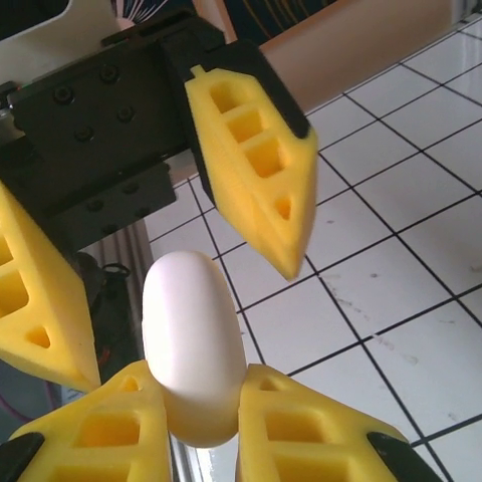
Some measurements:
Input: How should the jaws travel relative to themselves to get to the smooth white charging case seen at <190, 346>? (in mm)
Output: 3 mm to the left, 19 mm up, 6 mm back
